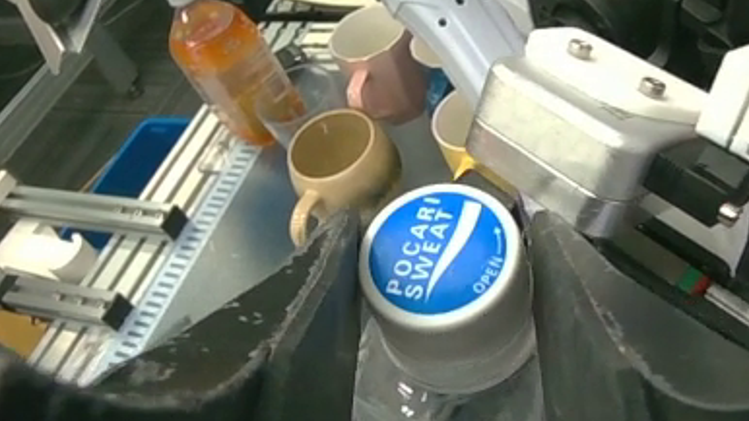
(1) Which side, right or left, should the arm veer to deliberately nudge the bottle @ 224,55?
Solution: Left
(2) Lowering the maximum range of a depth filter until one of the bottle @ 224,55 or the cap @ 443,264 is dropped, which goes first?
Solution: The bottle
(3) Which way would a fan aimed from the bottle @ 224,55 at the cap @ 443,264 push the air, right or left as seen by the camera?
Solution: Right
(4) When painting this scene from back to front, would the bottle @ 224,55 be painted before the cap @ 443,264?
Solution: Yes
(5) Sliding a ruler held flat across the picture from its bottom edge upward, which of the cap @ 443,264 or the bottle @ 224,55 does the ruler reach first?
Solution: The cap
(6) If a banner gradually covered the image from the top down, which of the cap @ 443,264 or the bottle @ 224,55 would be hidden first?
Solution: The bottle
